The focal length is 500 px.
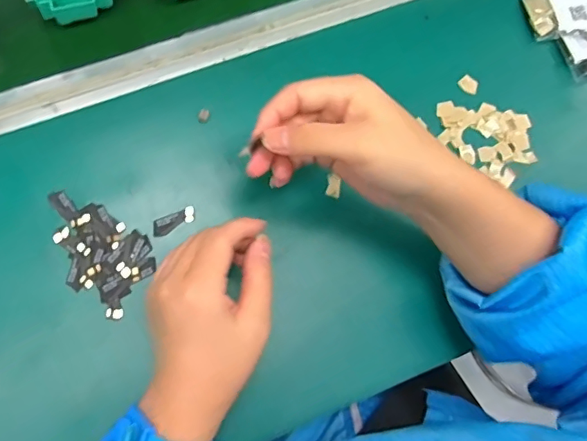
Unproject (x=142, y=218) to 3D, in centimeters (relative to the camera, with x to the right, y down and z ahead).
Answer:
(-12.3, -0.2, 39.1)

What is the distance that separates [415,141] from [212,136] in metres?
0.17

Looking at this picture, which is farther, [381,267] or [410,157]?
[381,267]

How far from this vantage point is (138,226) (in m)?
0.39

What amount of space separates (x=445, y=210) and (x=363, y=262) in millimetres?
111

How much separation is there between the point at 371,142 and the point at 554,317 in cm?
16.5

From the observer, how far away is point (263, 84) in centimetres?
44.2

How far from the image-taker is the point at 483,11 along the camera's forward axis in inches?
21.16

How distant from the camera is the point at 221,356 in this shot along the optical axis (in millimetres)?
309

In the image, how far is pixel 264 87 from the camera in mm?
442

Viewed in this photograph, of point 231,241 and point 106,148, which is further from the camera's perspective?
point 106,148

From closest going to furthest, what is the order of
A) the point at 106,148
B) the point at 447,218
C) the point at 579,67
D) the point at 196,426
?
the point at 196,426, the point at 447,218, the point at 106,148, the point at 579,67

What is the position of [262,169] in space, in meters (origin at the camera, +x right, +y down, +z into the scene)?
(-0.023, -0.035, 0.342)

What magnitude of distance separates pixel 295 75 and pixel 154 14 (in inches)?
5.77

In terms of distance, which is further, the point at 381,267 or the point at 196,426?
the point at 381,267

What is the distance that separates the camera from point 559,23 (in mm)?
512

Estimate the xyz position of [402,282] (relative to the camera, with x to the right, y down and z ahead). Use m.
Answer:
(0.088, 0.051, 0.451)

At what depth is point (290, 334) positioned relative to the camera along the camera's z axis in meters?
0.45

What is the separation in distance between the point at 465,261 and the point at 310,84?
166 mm

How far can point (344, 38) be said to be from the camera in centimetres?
47.8

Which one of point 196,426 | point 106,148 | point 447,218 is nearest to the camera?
point 196,426

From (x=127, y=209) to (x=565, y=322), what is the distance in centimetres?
31.6

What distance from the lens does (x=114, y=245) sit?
38.3 centimetres
